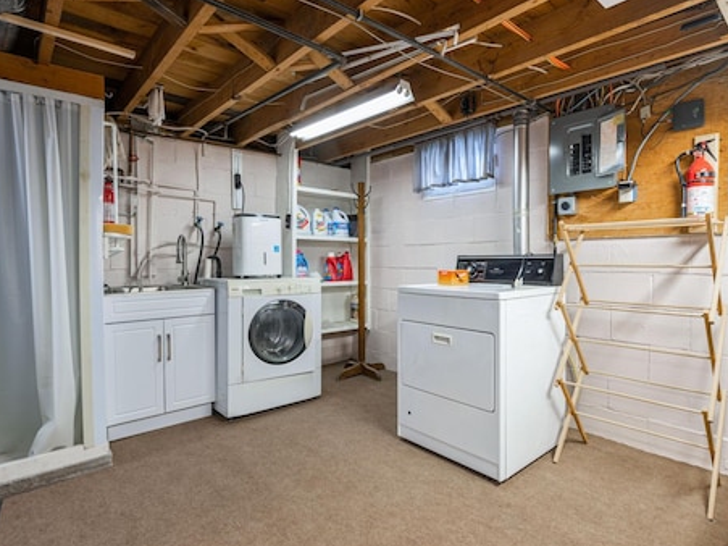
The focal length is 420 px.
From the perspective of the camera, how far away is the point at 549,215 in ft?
9.22

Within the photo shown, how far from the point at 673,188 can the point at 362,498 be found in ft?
7.88

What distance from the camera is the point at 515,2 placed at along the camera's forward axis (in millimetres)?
1692

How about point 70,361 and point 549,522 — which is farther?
point 70,361

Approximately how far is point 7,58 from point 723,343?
4.01 metres

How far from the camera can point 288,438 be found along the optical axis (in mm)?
2886

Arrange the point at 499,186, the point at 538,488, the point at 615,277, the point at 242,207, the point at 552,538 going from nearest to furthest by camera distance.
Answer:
1. the point at 552,538
2. the point at 538,488
3. the point at 615,277
4. the point at 499,186
5. the point at 242,207

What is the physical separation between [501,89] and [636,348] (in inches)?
69.3

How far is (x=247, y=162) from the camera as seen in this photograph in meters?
4.16

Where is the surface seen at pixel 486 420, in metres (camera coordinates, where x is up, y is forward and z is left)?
(-0.79, 2.20, -0.67)

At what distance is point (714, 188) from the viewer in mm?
2000

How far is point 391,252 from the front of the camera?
13.9ft

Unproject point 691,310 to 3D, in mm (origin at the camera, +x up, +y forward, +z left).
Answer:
(-213, 2129, -1842)

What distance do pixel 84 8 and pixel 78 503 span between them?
97.8 inches

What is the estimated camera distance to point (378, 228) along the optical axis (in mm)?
4377

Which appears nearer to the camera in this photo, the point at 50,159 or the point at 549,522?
the point at 549,522

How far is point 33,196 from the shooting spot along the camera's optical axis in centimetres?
249

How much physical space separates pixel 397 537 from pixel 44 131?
2733mm

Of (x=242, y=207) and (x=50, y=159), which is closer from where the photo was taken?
(x=50, y=159)

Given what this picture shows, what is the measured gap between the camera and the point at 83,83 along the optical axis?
2570 mm

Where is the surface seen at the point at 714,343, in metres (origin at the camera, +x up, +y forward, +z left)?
(-0.36, 1.93, -1.80)

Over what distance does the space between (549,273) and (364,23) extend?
171cm

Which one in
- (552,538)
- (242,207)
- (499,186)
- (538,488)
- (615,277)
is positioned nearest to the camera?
(552,538)
